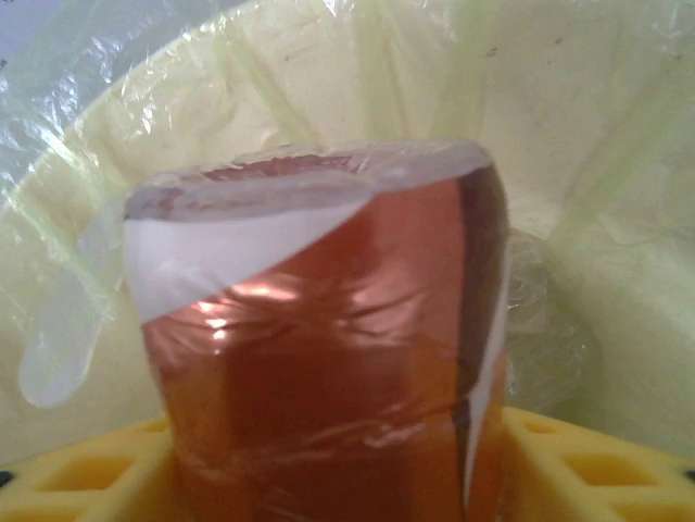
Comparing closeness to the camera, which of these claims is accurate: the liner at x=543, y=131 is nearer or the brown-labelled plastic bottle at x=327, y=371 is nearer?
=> The brown-labelled plastic bottle is nearer
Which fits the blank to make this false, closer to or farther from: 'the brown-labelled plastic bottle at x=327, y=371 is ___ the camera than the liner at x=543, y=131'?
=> Farther from
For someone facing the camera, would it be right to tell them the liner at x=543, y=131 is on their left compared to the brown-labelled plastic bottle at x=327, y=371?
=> Yes
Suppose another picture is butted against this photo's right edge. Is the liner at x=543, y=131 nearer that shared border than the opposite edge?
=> Yes
